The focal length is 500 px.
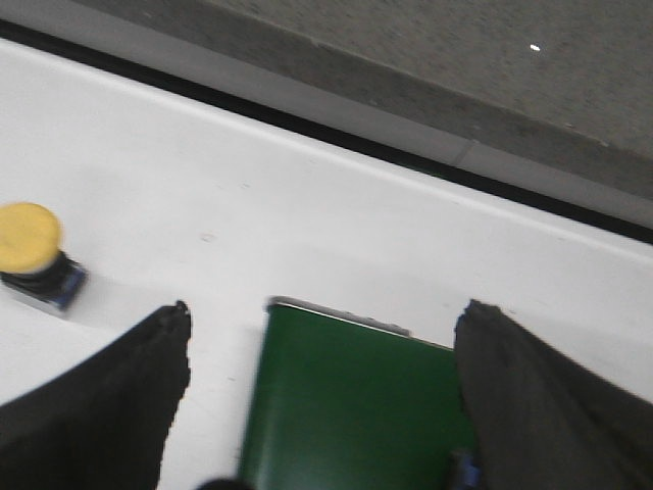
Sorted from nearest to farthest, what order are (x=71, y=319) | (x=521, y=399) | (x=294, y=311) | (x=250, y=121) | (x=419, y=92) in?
(x=521, y=399) < (x=294, y=311) < (x=71, y=319) < (x=419, y=92) < (x=250, y=121)

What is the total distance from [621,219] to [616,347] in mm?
123

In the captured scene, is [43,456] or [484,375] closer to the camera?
[43,456]

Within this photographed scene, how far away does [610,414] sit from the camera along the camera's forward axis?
0.07 metres

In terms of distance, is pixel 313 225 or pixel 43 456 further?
pixel 313 225

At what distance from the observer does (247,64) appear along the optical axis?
37.8 cm

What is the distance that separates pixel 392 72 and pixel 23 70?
27.8 cm

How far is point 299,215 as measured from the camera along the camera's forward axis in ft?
1.25

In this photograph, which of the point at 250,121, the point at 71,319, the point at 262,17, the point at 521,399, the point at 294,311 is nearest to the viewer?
the point at 521,399

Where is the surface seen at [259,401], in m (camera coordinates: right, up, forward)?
(-0.033, -0.088, 0.248)

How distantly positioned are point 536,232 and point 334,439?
0.28 m

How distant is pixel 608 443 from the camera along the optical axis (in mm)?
66

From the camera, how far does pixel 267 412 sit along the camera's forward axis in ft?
0.80

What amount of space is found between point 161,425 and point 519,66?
0.37 metres

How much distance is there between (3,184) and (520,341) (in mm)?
355

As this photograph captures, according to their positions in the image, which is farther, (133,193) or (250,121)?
(250,121)

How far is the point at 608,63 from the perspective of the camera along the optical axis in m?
0.42

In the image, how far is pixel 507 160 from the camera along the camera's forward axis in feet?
1.36

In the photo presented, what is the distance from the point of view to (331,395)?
25.4 centimetres

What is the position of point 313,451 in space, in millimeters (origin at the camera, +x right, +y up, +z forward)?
(-6, -109, 240)

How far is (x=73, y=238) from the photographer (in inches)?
13.06

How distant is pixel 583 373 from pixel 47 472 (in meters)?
0.08

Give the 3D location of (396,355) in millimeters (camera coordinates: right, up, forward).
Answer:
(38, -73, 273)
